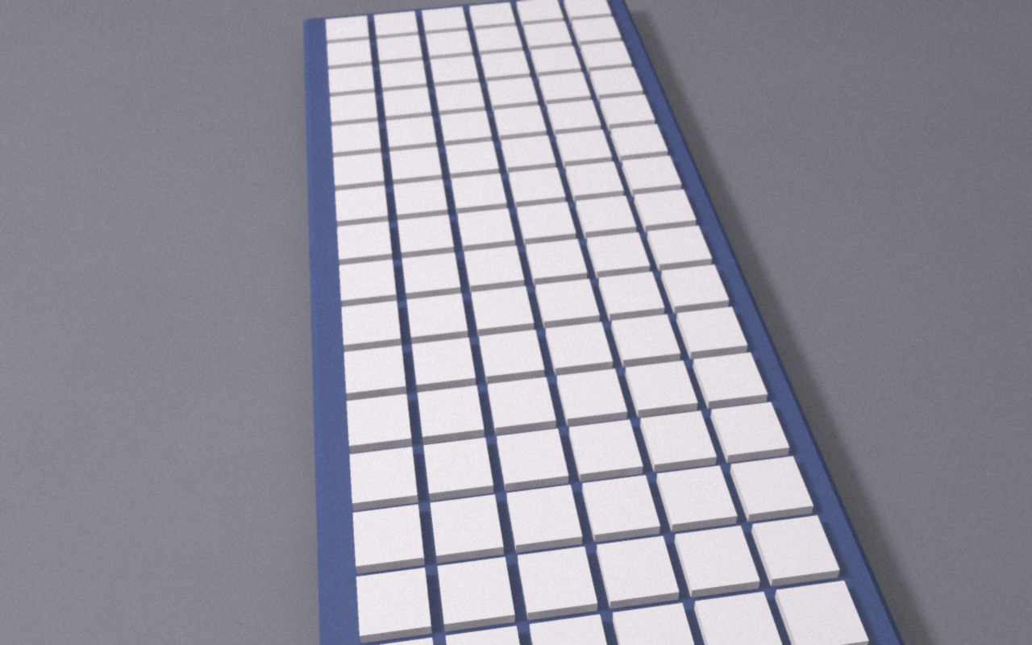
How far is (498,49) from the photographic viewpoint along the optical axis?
455mm

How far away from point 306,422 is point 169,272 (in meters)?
0.09

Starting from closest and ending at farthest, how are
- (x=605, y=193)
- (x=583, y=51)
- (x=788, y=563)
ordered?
1. (x=788, y=563)
2. (x=605, y=193)
3. (x=583, y=51)

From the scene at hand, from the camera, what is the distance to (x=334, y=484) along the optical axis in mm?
306

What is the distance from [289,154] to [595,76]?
0.376ft

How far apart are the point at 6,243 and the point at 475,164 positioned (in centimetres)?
15.9

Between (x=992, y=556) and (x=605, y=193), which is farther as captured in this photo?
(x=605, y=193)

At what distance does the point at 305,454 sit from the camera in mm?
332

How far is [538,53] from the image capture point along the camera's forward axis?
45.2cm

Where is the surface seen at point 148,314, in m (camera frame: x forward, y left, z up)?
(0.376, 0.114, 0.002)

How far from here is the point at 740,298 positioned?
1.159ft

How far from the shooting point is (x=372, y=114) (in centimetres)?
42.4

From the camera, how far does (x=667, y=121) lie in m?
0.42

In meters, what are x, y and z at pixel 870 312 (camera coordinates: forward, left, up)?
(0.368, -0.108, 0.003)

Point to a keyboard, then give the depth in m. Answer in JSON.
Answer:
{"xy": [546, 355], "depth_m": 0.338}

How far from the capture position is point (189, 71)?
48.2 cm

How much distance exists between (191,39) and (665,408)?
11.33 inches

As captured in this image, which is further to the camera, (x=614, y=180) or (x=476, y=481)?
(x=614, y=180)
